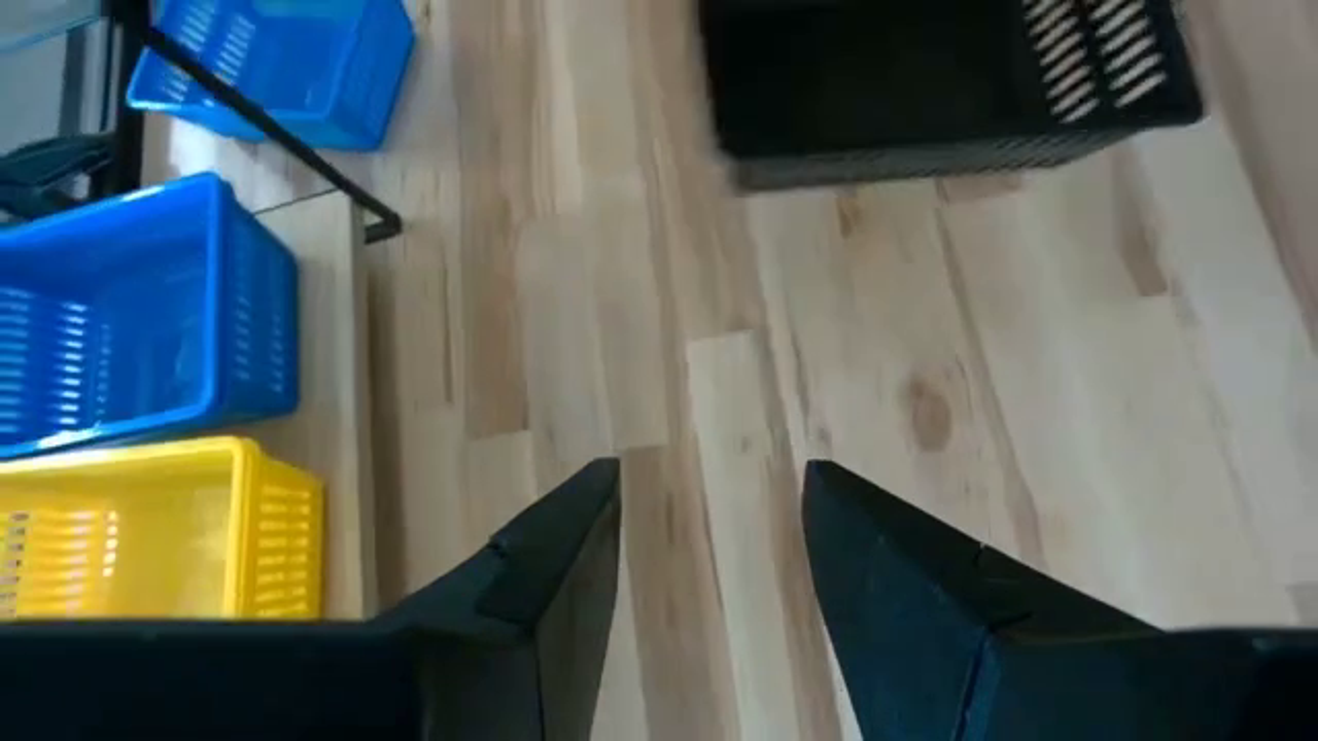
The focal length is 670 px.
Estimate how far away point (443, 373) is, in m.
0.37
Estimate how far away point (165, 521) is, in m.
0.34
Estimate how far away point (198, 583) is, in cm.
32.9
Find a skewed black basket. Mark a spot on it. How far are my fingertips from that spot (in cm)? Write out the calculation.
Where the fingertips would meet: pixel (726, 494), depth ≈ 11.0 cm
Skewed black basket: pixel (872, 89), depth ≈ 34.4 cm
Forward = object depth - fingertip depth = 34.4 - 11.0 = 23.4 cm
Right of the fingertips ≈ 9.8 cm
Down from the fingertips ≈ -16.8 cm
Total distance = √(forward² + right² + down²) = √(23.4² + 9.8² + (-16.8)²) = 30.4 cm
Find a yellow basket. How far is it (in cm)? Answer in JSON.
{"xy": [153, 532], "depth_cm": 33.8}
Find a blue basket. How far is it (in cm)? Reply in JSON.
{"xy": [149, 278], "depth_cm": 35.7}
